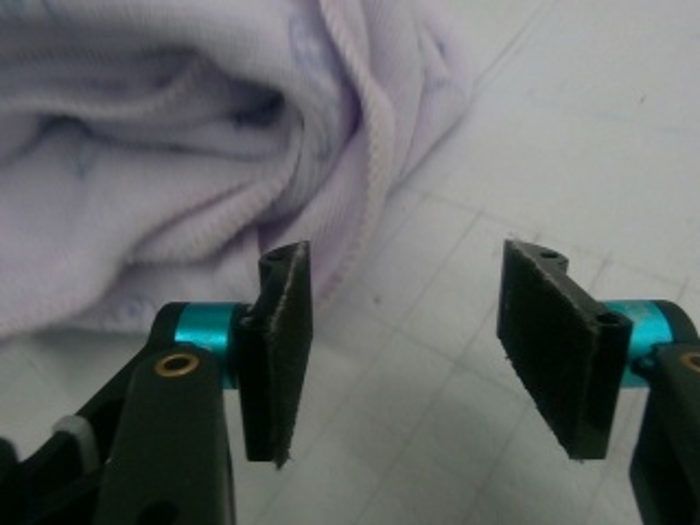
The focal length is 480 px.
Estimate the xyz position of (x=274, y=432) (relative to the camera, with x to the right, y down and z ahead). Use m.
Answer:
(-0.012, 0.026, 0.074)

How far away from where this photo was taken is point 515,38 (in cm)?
20.2

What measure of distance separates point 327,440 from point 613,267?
8.9 cm

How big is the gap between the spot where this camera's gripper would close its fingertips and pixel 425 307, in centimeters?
2.4

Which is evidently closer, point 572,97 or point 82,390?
point 82,390

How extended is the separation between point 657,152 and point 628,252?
0.141ft

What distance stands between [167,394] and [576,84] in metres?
0.178

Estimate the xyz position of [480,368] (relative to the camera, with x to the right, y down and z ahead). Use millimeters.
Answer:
(33, 27, 119)

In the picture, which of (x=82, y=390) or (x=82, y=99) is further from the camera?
(x=82, y=390)

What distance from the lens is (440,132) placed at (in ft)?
0.557

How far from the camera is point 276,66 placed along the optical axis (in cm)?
9.7

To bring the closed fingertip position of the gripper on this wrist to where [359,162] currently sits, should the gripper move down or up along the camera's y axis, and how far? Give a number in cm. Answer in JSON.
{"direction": "up", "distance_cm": 3.0}

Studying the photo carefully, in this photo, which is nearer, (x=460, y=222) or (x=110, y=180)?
(x=110, y=180)

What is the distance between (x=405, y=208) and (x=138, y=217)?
0.081 metres

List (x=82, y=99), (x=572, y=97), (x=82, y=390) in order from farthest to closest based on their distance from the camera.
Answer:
(x=572, y=97) → (x=82, y=390) → (x=82, y=99)

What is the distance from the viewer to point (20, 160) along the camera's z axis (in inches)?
4.83

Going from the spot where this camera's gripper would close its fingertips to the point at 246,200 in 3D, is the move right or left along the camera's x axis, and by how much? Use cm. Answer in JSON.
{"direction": "left", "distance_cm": 3.5}

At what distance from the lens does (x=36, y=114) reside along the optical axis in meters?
0.115

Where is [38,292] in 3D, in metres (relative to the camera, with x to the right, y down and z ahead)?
(-0.076, 0.007, 0.116)

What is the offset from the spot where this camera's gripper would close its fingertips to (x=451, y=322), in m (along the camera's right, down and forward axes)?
(0.017, 0.010, 0.016)

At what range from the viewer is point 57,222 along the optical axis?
12.1cm

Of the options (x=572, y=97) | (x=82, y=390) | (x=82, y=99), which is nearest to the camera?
(x=82, y=99)

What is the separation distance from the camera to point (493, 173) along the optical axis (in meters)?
0.157

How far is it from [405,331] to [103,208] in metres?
0.083

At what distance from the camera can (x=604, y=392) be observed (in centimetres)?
6.8

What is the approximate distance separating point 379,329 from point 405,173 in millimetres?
59

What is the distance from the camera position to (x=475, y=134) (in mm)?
171
